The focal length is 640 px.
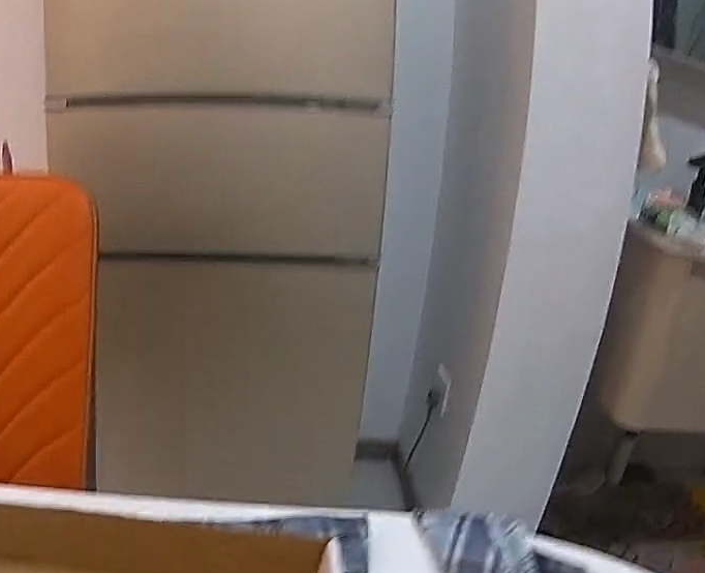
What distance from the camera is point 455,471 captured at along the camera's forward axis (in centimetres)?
127.4

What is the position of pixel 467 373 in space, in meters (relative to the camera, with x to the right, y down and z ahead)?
(0.236, 0.169, 1.273)

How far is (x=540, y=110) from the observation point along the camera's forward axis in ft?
3.41

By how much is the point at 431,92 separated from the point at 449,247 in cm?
37.2

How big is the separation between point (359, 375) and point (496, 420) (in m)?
0.34

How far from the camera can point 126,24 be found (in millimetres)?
833

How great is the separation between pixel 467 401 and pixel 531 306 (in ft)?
0.80

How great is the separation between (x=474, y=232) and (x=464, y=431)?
0.40m

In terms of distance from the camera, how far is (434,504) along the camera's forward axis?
54.15 inches

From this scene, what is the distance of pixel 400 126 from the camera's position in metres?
1.48

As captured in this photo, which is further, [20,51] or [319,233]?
[20,51]

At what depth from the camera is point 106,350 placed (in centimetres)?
98.5

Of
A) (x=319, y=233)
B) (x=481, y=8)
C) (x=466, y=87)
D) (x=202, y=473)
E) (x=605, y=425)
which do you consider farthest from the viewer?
(x=605, y=425)

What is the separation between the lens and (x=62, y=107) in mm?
854

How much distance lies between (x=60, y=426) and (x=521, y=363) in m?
0.90

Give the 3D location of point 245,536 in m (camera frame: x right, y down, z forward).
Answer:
(-0.052, 0.125, 0.299)

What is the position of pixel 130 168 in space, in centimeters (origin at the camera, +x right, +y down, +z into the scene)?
(-32.0, -18.5, 90.0)

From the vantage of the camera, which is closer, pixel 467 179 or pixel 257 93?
pixel 257 93

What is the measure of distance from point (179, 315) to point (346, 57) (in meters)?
0.48

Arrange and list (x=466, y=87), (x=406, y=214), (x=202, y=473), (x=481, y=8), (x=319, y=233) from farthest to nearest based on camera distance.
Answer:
(x=406, y=214), (x=466, y=87), (x=481, y=8), (x=202, y=473), (x=319, y=233)

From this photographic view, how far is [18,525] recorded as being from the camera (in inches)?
11.33

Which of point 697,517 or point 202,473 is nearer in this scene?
point 202,473

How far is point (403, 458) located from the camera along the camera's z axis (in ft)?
5.38
